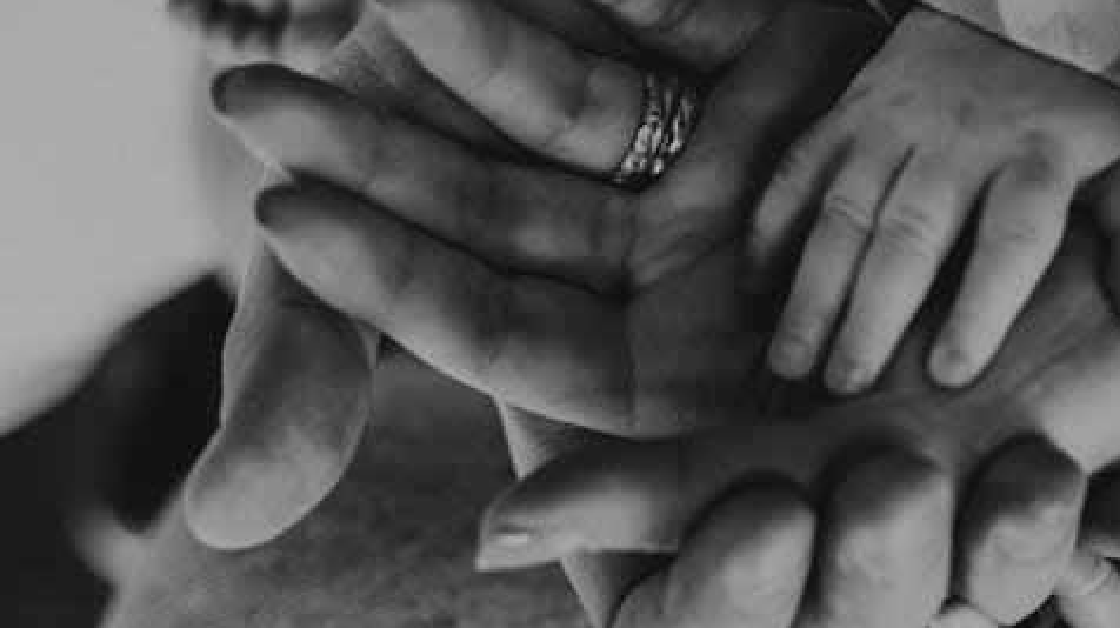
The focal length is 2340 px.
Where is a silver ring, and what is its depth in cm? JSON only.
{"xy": [660, 130], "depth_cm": 36.8}
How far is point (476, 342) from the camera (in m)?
0.339
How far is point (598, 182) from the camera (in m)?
0.366
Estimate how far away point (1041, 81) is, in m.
0.361
